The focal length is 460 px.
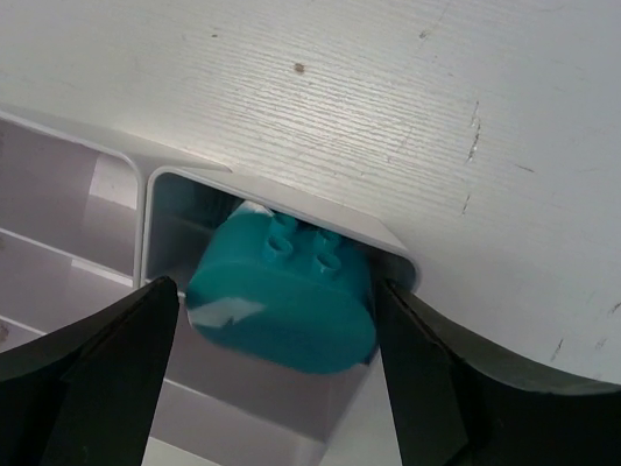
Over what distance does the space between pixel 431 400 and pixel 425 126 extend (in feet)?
0.671

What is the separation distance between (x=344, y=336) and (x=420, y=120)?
0.542 feet

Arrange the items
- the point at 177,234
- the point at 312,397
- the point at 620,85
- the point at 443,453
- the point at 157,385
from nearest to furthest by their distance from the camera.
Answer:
the point at 443,453, the point at 157,385, the point at 177,234, the point at 312,397, the point at 620,85

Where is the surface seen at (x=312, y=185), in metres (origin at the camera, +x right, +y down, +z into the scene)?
(0.001, -0.029, 0.279)

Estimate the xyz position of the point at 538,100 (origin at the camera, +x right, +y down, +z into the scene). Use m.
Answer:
(0.129, -0.075, 0.262)

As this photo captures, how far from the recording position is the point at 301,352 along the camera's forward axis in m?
0.152

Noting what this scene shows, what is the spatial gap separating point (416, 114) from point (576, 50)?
0.092m

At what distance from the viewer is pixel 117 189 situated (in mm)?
288

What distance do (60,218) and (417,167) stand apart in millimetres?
197

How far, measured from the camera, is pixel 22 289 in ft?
0.803

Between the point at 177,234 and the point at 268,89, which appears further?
the point at 268,89

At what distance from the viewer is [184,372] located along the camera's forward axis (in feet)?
0.712

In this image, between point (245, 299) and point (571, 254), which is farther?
point (571, 254)

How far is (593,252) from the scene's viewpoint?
0.882ft

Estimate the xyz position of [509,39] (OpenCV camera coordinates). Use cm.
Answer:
(11.2, -10.9, 25.9)

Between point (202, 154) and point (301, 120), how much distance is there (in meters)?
0.065

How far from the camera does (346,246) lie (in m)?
0.161

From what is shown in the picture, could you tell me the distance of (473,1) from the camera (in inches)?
10.18

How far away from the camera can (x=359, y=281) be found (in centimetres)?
15.0

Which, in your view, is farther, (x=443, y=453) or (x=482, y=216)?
(x=482, y=216)

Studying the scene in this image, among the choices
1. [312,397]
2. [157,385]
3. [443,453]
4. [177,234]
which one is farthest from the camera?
[312,397]

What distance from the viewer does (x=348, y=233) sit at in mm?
146

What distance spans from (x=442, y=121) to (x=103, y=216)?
0.218 m
